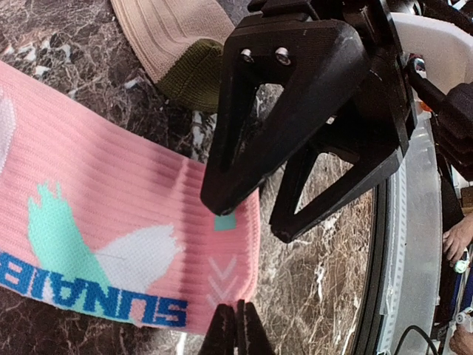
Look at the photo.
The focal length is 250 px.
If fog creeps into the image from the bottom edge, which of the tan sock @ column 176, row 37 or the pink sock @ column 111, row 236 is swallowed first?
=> the pink sock
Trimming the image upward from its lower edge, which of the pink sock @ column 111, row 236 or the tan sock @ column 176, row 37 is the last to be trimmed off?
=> the tan sock
